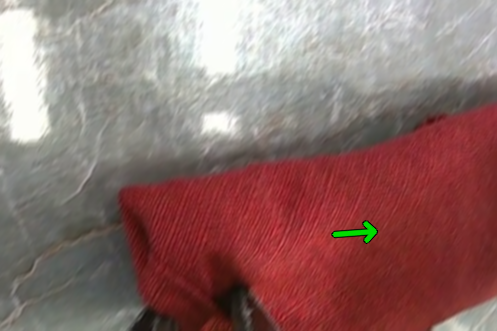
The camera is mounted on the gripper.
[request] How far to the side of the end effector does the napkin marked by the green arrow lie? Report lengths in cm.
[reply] right: 4.8
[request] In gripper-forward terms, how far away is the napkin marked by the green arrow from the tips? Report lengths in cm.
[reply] 2.0
